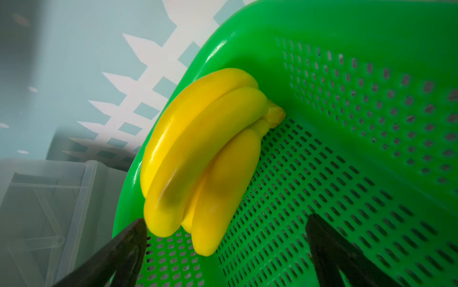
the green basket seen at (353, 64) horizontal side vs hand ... right
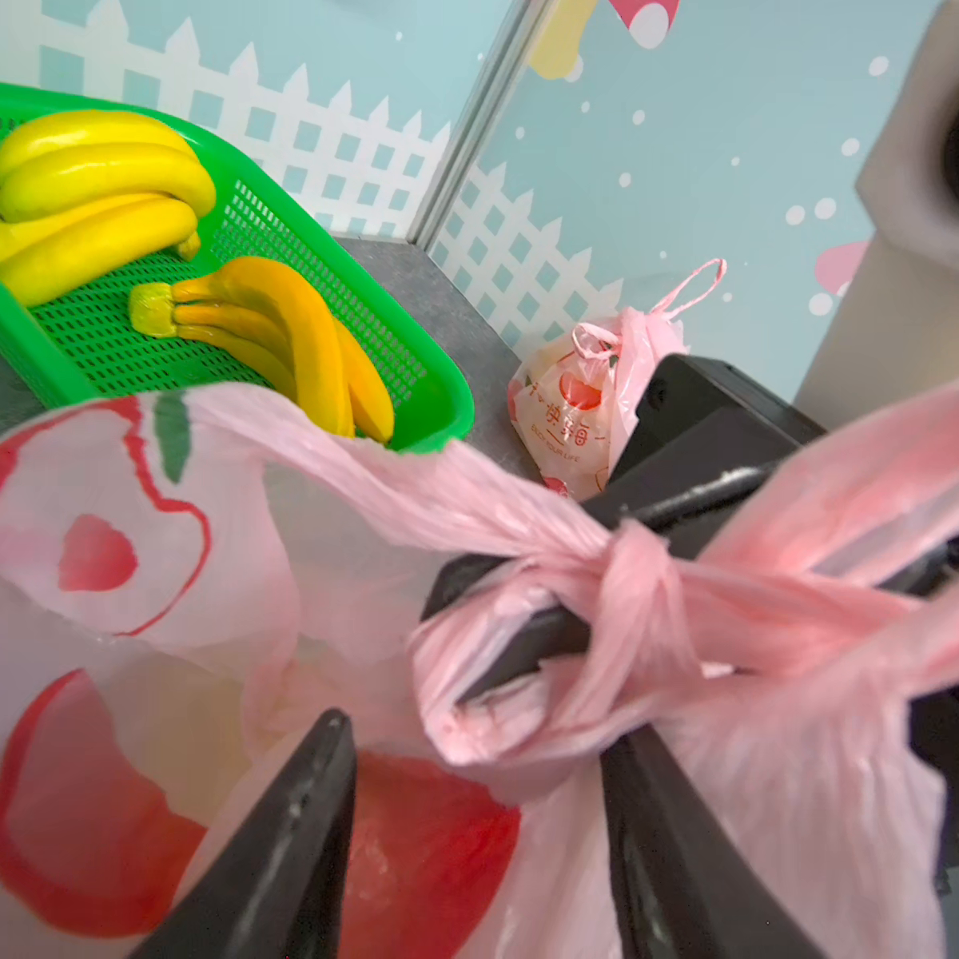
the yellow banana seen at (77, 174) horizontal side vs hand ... left
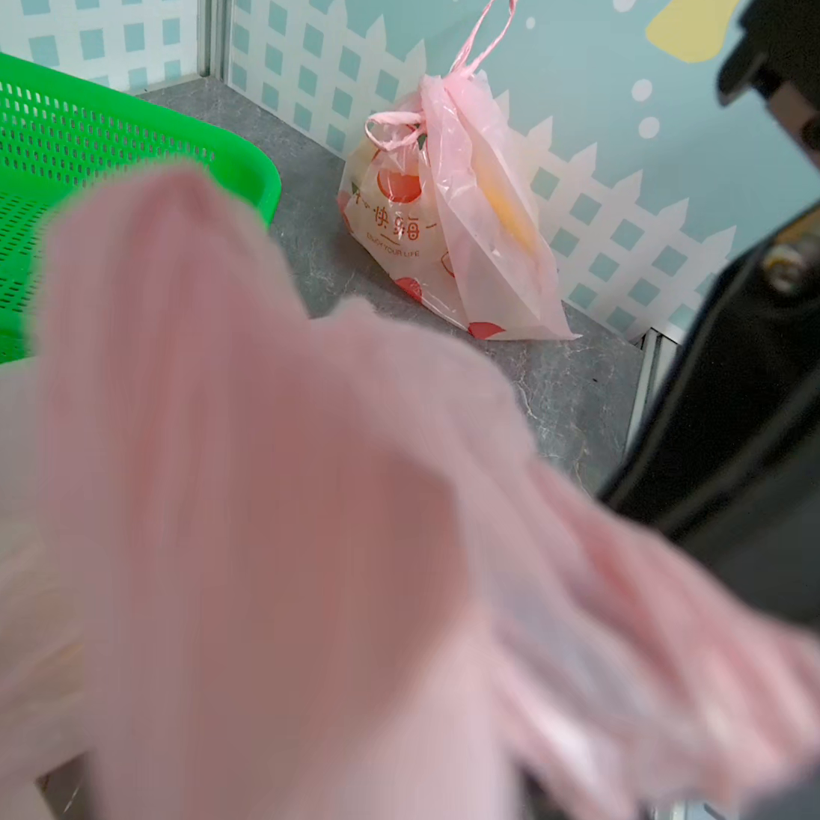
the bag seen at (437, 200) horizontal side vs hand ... right
